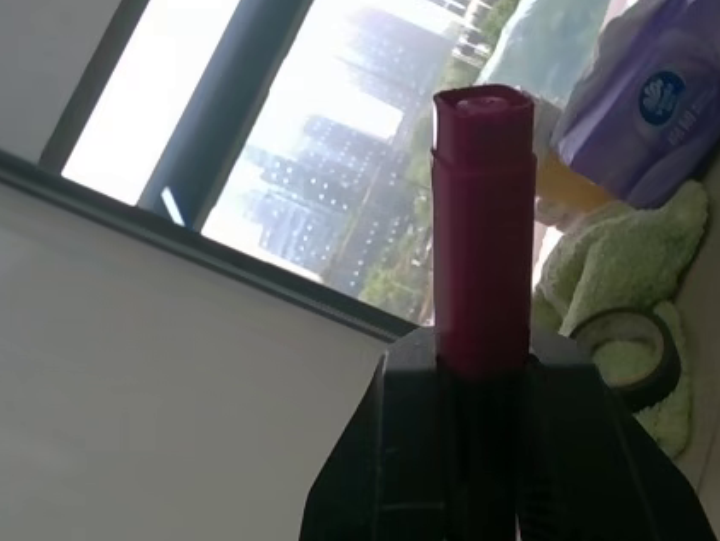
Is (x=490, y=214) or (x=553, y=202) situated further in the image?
(x=553, y=202)

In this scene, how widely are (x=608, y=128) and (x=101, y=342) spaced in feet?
1.721

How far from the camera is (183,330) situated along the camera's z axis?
69.4cm

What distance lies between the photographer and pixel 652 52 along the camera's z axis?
1.080 ft

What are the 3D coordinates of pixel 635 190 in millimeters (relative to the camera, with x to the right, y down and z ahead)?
(149, -43, 356)

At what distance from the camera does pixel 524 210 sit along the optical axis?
7.2 cm

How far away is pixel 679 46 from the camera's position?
0.323 m

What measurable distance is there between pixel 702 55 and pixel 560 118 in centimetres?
10.4

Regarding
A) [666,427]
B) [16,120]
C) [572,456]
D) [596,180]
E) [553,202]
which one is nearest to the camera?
[572,456]

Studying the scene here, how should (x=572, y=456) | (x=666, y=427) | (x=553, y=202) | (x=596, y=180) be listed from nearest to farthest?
(x=572, y=456)
(x=666, y=427)
(x=596, y=180)
(x=553, y=202)

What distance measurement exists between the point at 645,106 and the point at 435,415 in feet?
1.035

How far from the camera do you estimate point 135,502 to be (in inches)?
25.67

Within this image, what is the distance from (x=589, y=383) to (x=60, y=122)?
2.242ft

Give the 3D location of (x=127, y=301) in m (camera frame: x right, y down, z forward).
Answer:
(-0.229, 0.032, 0.689)

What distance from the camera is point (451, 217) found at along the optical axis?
0.073 meters

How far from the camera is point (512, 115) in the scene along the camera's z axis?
6.8 centimetres

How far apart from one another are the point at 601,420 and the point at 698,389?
9.03 inches

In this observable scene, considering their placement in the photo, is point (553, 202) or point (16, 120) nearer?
point (553, 202)

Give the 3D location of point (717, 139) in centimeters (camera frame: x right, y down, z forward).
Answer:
(18.4, -6.8, 33.7)

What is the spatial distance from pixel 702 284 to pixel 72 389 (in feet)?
1.887

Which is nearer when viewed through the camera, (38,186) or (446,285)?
(446,285)

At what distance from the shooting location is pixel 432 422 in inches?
2.70

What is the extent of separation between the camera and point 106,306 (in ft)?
2.245
